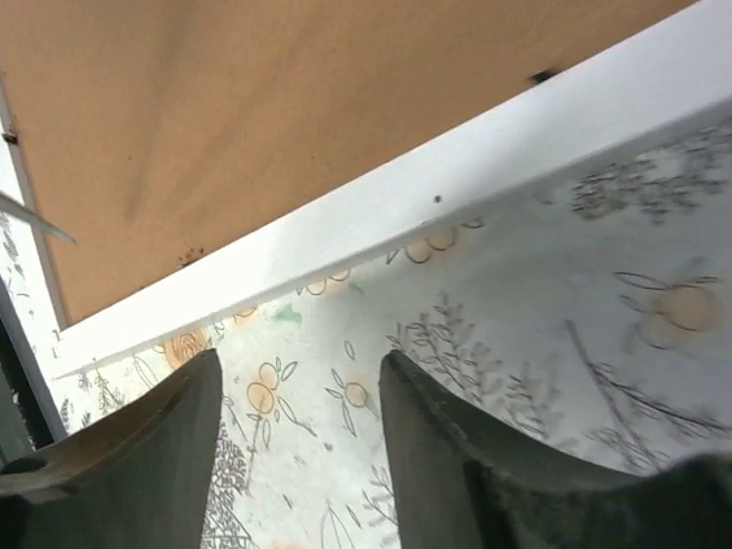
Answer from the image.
Which of these is closer to the viewer: the spot at (403, 249) or the spot at (430, 425)? spot at (430, 425)
Which of these is closer to the viewer: the spot at (156, 451) or the spot at (258, 518)? spot at (156, 451)
Which of these is closer to the viewer: the spot at (288, 492) or the spot at (684, 297)? spot at (684, 297)
From where this photo was taken, how far away is the spot at (294, 306) (cm)? 19.0
How far apart, point to point, are the spot at (430, 425) and the spot at (684, 297) (cm)? 7.4
Can you measure the spot at (156, 451) to the spot at (258, 518) (cm)? 14.4
